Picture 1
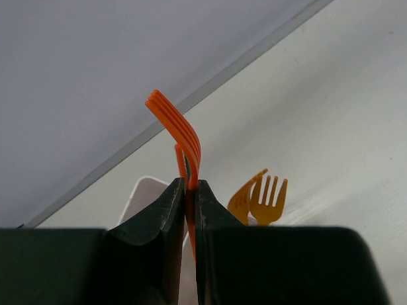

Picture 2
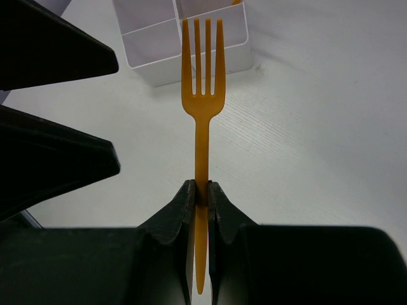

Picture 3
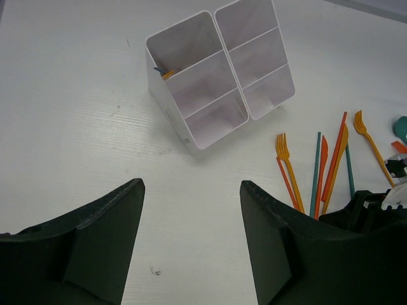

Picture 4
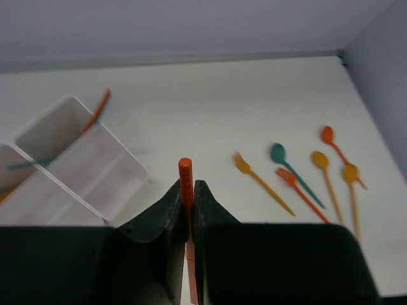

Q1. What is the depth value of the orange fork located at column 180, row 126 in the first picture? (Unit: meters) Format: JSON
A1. {"estimate_m": 0.114}

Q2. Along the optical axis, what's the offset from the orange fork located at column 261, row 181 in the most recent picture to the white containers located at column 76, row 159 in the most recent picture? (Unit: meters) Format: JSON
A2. {"estimate_m": -0.149}

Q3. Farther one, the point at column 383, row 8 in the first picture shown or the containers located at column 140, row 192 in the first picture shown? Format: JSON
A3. {"estimate": "point at column 383, row 8 in the first picture shown"}

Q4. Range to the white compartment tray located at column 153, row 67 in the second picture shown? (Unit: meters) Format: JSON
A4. {"estimate_m": 0.387}

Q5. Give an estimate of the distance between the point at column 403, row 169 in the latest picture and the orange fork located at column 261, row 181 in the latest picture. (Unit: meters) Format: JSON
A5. {"estimate_m": 0.456}

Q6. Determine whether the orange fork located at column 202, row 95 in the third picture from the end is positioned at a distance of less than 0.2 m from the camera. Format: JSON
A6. {"estimate": true}

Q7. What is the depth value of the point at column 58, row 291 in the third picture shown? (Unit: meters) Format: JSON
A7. {"estimate_m": 0.067}

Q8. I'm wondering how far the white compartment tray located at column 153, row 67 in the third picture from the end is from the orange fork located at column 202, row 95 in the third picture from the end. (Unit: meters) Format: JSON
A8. {"estimate_m": 0.288}

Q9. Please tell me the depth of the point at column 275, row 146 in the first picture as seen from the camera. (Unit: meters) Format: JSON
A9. {"estimate_m": 0.302}

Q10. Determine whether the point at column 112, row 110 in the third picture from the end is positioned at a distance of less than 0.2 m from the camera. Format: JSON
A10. {"estimate": false}

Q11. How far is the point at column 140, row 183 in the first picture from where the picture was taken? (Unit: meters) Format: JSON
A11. {"estimate_m": 0.200}

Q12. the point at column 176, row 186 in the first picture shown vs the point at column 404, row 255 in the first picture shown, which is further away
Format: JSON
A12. {"estimate": "point at column 404, row 255 in the first picture shown"}

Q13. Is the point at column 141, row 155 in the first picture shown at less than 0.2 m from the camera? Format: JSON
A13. {"estimate": false}

